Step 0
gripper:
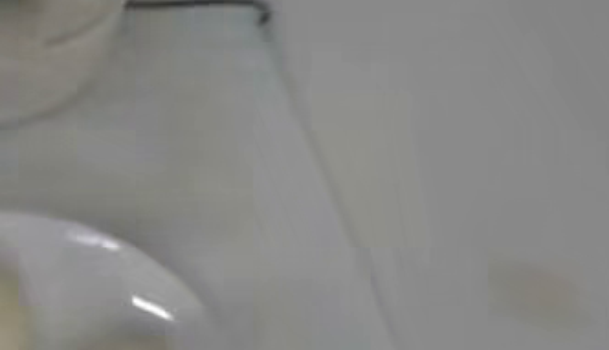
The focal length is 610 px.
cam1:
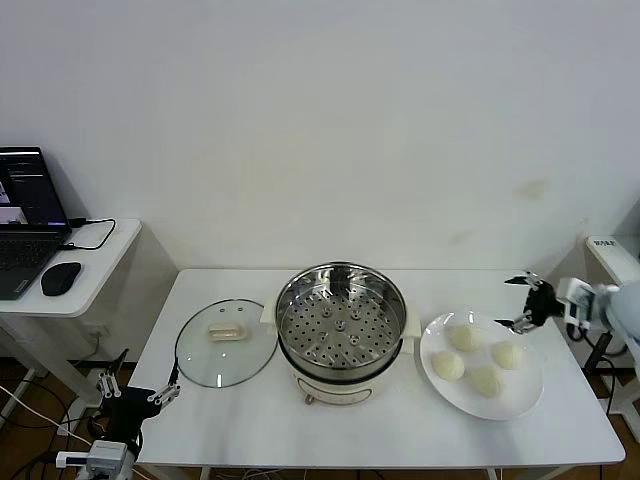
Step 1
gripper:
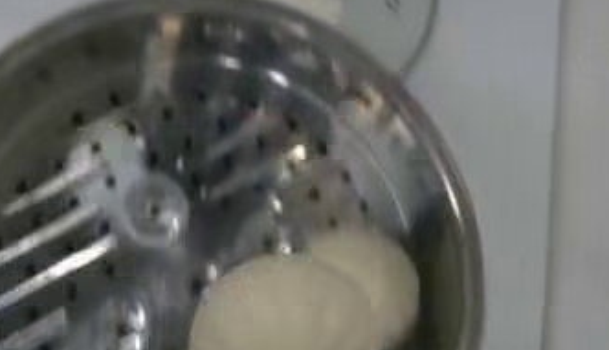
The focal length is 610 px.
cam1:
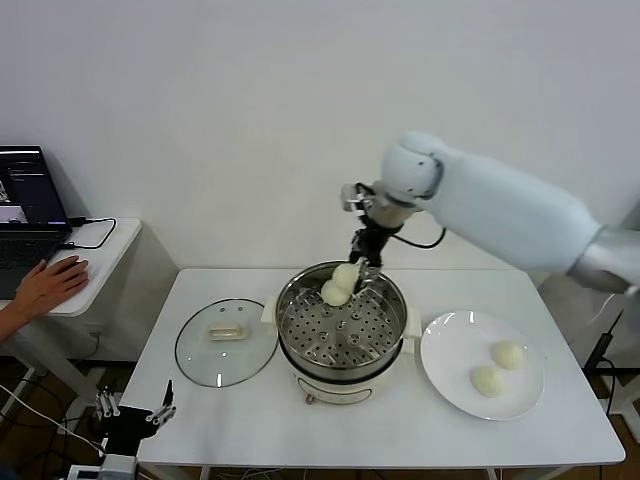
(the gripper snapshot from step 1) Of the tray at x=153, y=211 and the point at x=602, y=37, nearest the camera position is the tray at x=153, y=211.
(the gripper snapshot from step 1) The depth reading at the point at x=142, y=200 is 0.361 m.
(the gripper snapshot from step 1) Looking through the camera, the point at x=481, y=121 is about 0.600 m away.
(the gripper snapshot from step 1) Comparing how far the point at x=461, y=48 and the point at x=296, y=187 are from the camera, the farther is the point at x=461, y=48.
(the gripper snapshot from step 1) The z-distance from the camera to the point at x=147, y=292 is 0.347 m.
